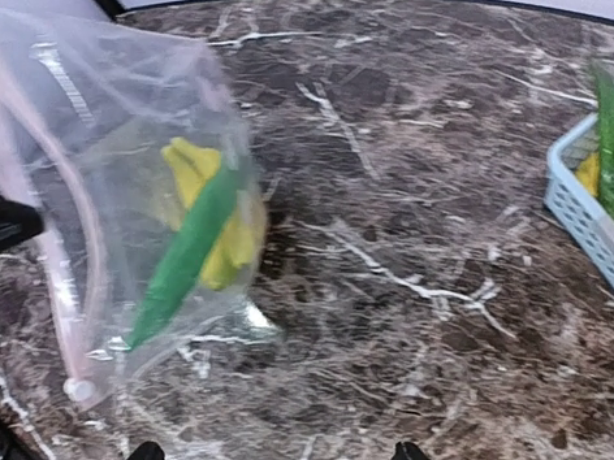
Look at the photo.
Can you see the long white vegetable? No.
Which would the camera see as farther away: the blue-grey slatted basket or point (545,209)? Point (545,209).
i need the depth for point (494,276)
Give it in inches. 14.2 inches.
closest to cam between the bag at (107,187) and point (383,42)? The bag at (107,187).
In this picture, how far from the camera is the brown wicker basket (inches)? I can't answer that: there isn't a brown wicker basket in the photo.
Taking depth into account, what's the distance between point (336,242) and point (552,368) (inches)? 8.9 inches.
